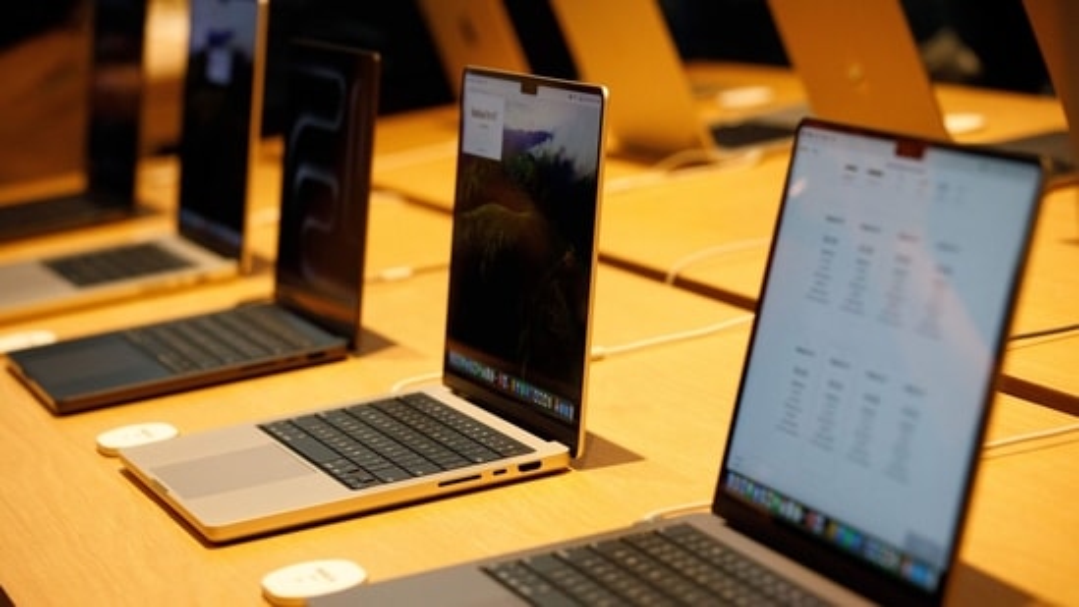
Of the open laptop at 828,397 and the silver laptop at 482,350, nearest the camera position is the open laptop.
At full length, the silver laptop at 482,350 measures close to 0.33 metres.
